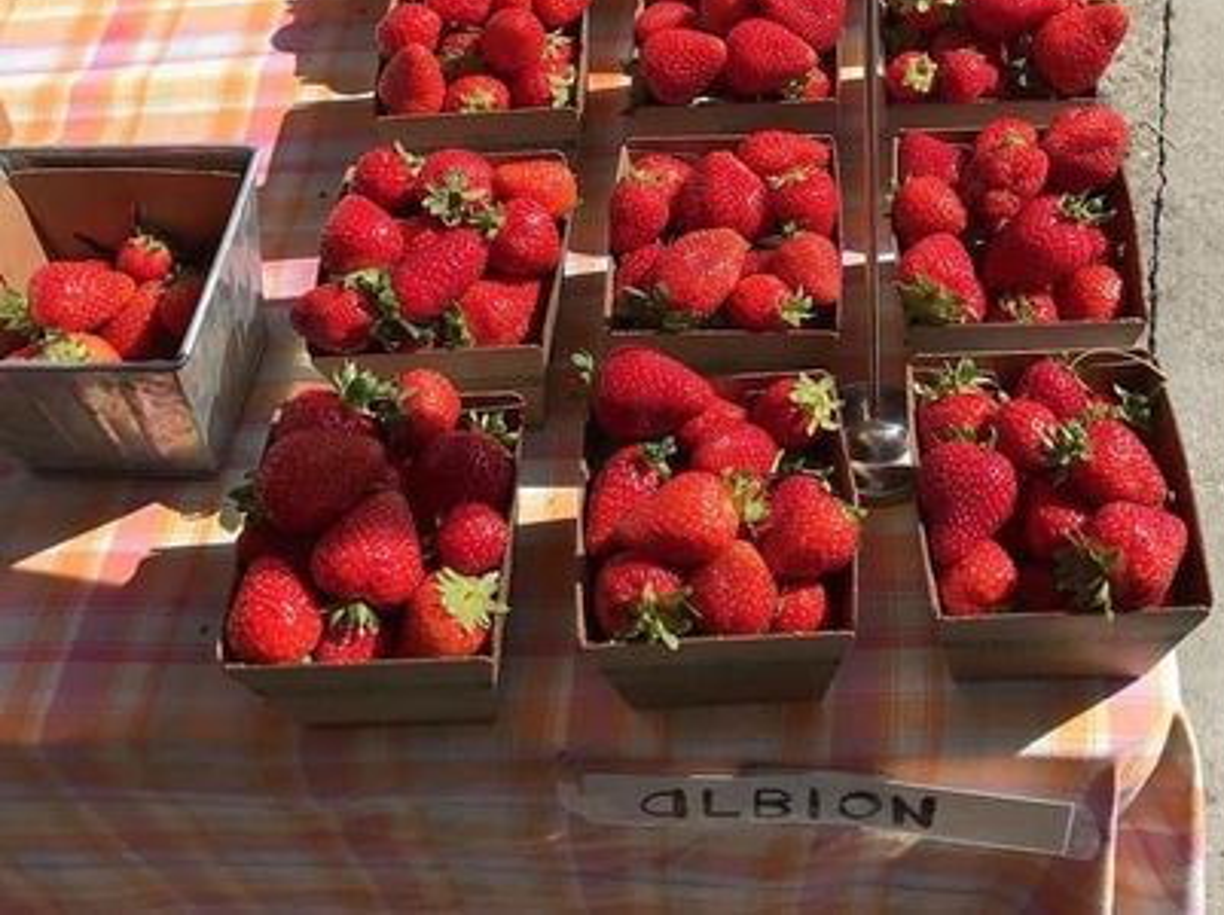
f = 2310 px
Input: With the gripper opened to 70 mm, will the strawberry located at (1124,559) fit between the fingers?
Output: yes
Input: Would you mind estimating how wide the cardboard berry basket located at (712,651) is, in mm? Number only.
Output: 117
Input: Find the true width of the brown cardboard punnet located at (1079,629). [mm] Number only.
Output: 114
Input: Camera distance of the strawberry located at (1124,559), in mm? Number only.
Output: 866
